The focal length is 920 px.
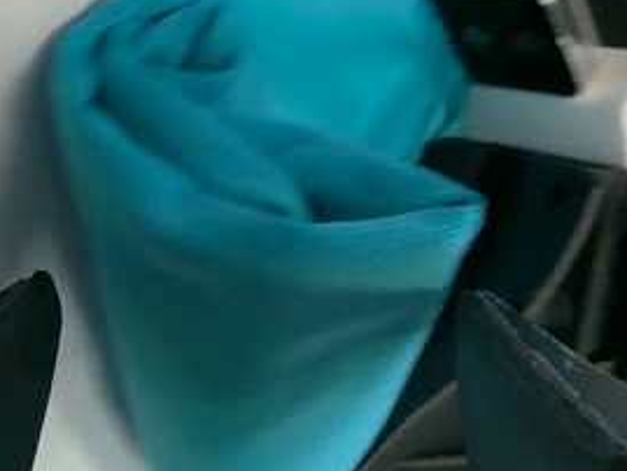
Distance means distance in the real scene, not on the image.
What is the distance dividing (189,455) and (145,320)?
0.106ft

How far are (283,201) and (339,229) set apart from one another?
1.1cm

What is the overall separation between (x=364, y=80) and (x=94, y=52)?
3.84 inches

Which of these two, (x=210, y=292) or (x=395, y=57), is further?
(x=395, y=57)

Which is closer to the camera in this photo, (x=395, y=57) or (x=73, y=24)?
(x=73, y=24)

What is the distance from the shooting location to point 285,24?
190 mm

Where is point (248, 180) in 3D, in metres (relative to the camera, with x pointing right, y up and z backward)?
(-0.010, 0.009, -0.143)

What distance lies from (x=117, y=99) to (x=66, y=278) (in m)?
0.043

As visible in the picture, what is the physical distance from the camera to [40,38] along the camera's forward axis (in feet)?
0.467

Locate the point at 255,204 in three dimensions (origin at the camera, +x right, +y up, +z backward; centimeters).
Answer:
(-0.9, 0.5, -14.2)

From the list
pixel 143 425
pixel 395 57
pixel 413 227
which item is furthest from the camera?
pixel 395 57

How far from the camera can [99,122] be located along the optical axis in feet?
0.465

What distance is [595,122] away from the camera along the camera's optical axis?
25.0cm

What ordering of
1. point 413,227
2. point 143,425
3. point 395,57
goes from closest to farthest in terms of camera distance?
1. point 413,227
2. point 143,425
3. point 395,57

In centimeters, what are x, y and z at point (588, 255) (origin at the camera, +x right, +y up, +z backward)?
(7.0, -0.5, -23.6)

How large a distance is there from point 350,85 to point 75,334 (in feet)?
0.300

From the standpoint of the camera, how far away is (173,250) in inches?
5.53

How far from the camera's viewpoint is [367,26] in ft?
0.727

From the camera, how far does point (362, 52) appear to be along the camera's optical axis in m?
0.224

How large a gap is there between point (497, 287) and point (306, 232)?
0.365ft

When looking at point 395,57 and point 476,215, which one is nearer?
point 476,215

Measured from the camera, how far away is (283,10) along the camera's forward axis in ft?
0.613

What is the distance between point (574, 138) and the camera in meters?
0.255
